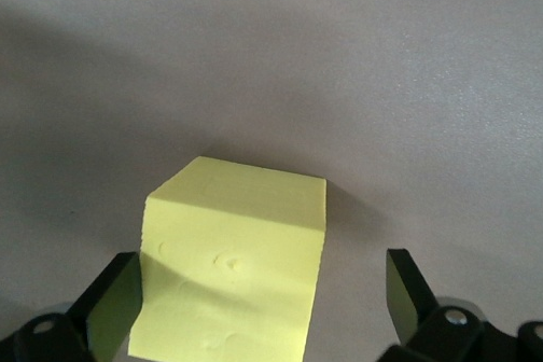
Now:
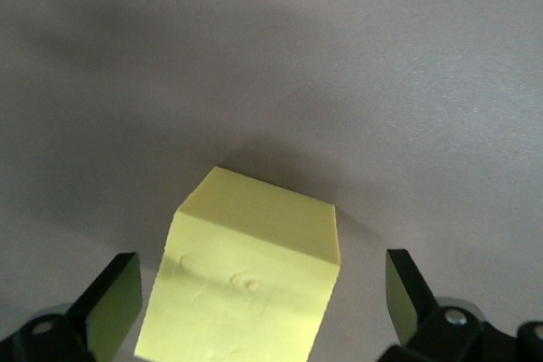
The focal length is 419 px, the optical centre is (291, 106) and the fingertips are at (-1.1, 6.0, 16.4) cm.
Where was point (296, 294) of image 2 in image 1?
[283, 270]
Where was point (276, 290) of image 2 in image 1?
[261, 267]
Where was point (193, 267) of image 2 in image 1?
[174, 253]
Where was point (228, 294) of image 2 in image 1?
[213, 277]
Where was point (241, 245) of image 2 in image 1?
[220, 223]
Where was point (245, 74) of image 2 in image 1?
[235, 69]
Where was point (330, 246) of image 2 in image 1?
[316, 214]
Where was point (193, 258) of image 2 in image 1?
[172, 243]
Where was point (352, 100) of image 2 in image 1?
[347, 93]
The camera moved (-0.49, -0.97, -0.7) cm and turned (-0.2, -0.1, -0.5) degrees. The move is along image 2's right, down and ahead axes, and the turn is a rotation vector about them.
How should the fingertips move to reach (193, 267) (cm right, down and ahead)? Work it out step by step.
Match in image 1: (174, 253)
Lens distortion: small
Without the rotation = (174, 253) rotated by (0.2, 0.1, 0.5) degrees = (174, 250)
Parallax in x = 174 - 193 = -19 px
Pixels from centre = 174 - 291 = -117 px
Depth = (focal length · move right - pixels from centre · move ahead) / parallax = (419 · (-0.49) - (-117) · (-0.7)) / (-19) = (-205.31 - 81.9) / (-19) = -287.21 / (-19) = 15.1 cm
Right of the camera = (x - centre x) · depth / focal length = (193 - 291) · 15.1 / 419 = -3.5 cm
Down from the camera = (y - centre y) · depth / focal length = (267 - 106) · 15.1 / 419 = 5.8 cm
Offset = (right, down, depth) - fingertips = (-3.5, 5.8, 15.1) - (-1.1, 6.0, 16.4) = (-2.4, -0.2, -1.3) cm
Between the fingers? maybe
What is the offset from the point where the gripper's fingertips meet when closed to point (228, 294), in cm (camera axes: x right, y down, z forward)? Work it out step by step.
Match in image 1: (213, 277)
Lens distortion: small
Without the rotation = (213, 277) rotated by (0.2, 0.1, 0.5) degrees = (212, 275)
Parallax in y = 275 - 294 = -19 px
Pixels from centre = 275 - 106 = 169 px
Depth = (focal length · move down - pixels from centre · move ahead) / parallax = (419 · (-0.97) - 169 · (-0.7)) / (-19) = (-406.43 - (-118.3)) / (-19) = -288.13 / (-19) = 15.2 cm
Right of the camera = (x - centre x) · depth / focal length = (228 - 291) · 15.2 / 419 = -2.3 cm
Down from the camera = (y - centre y) · depth / focal length = (294 - 106) · 15.2 / 419 = 6.8 cm
Offset = (right, down, depth) - fingertips = (-2.3, 6.8, 15.2) - (-1.1, 6.0, 16.4) = (-1.2, 0.8, -1.2) cm
Between the fingers? yes
